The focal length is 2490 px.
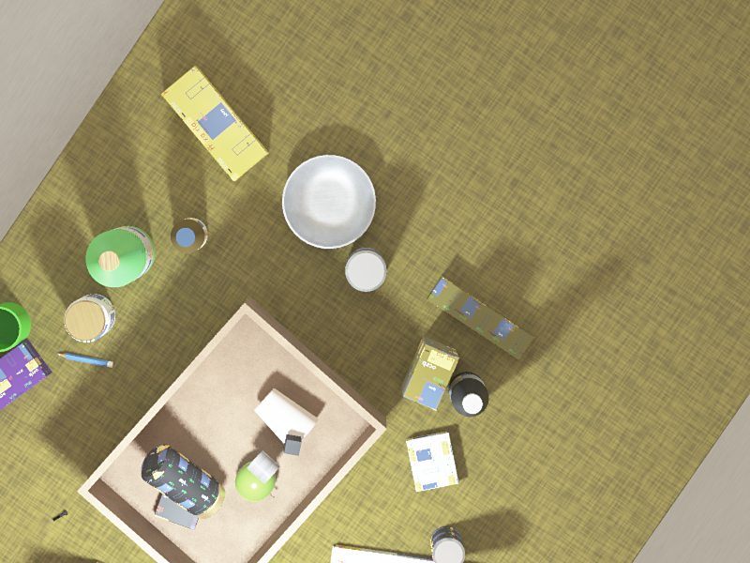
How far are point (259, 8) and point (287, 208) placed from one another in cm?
33.0

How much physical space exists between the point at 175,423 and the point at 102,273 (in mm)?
383

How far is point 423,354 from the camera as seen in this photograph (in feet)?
12.917

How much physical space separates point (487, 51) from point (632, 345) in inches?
21.23

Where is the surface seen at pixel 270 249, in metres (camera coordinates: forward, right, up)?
(4.094, -0.172, 0.053)

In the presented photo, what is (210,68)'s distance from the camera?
13.380 ft

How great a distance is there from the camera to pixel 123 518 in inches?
156.46

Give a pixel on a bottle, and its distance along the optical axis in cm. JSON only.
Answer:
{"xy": [188, 235], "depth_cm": 394.8}

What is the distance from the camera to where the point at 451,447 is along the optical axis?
4.086m

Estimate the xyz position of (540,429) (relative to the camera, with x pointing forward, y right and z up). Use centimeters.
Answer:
(411.2, 27.3, -24.4)

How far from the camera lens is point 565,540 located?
13.524 ft

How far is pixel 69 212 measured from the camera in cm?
409.0

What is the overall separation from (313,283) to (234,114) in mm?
311

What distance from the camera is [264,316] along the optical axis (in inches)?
157.24

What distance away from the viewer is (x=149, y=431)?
13.473 feet
